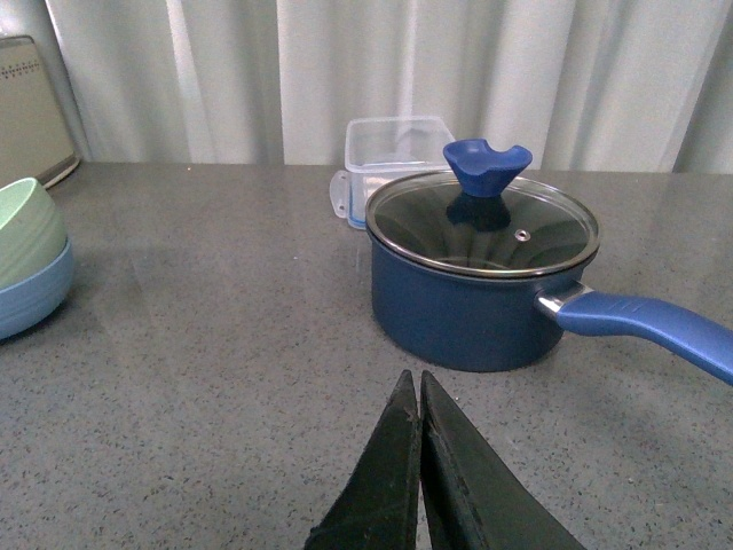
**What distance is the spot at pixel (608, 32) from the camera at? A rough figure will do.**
The depth is 24 inches.

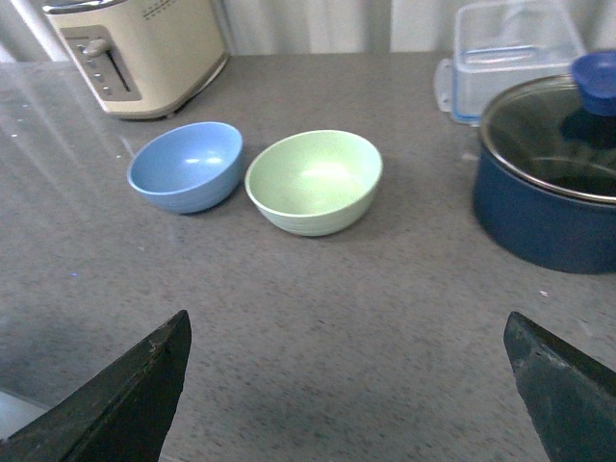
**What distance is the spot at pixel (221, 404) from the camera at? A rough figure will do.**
The depth is 11 inches.

